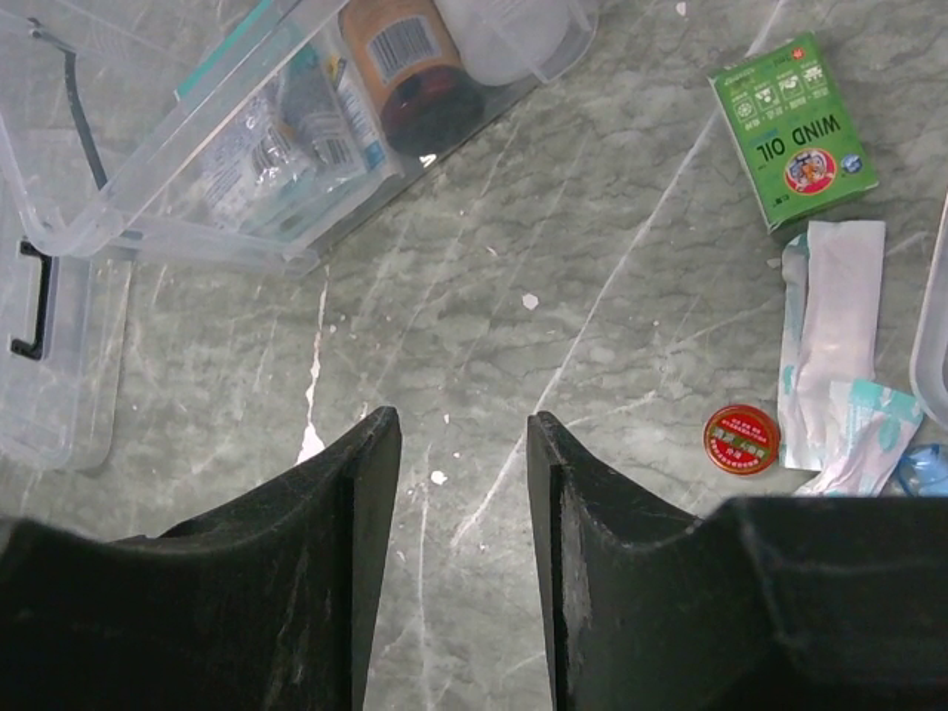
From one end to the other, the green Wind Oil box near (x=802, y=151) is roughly 57 mm.
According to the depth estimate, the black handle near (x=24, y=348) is 398 mm from the camera.
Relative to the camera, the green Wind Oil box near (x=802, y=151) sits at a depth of 192 mm.
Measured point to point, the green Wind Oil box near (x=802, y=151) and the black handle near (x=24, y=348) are 476 mm apart.
